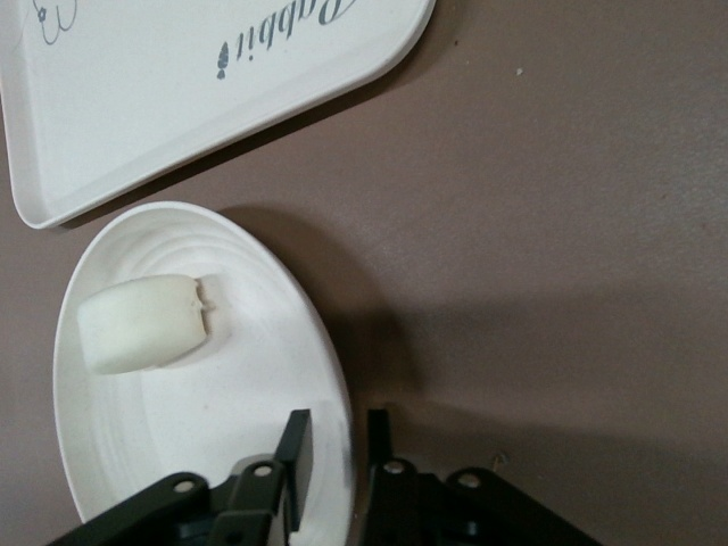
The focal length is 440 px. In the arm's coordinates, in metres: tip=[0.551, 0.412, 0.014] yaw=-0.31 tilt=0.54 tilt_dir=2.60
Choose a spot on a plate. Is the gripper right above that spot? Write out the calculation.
Plate: at (211, 410)
Spot straight below the gripper: (337, 435)
Gap right in the picture ≈ -0.068 m
Gap up in the picture ≈ -0.001 m
Picture right, in the arm's axes = (cos(yaw), sin(yaw)) = (cos(-0.31), sin(-0.31)) = (0.952, -0.305)
Picture up, in the arm's axes = (-sin(yaw), cos(yaw)) = (0.305, 0.952)
Move = gap right × picture right + gap up × picture up = -0.068 × (0.952, -0.305) + (-0.001) × (0.305, 0.952) = (-0.065, 0.020) m
Goal = tip + move = (0.551, 0.412) + (-0.065, 0.020) = (0.486, 0.432) m
Length of the move = √((-0.065)² + 0.020²) = 0.068 m
Lined up (within 0.02 m)? 0.068 ≥ 0.02, so no
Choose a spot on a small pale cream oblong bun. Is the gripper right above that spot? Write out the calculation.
Small pale cream oblong bun: at (140, 323)
Spot straight below the gripper: (337, 435)
Gap right in the picture ≈ -0.082 m
Gap up in the picture ≈ 0.040 m
Picture right, in the arm's axes = (cos(yaw), sin(yaw)) = (cos(-0.31), sin(-0.31)) = (0.952, -0.305)
Picture up, in the arm's axes = (-sin(yaw), cos(yaw)) = (0.305, 0.952)
Move = gap right × picture right + gap up × picture up = -0.082 × (0.952, -0.305) + 0.040 × (0.305, 0.952) = (-0.066, 0.063) m
Goal = tip + move = (0.551, 0.412) + (-0.066, 0.063) = (0.485, 0.475) m
Length of the move = √((-0.066)² + 0.063²) = 0.091 m
Lined up (within 0.02 m)? 0.091 ≥ 0.02, so no
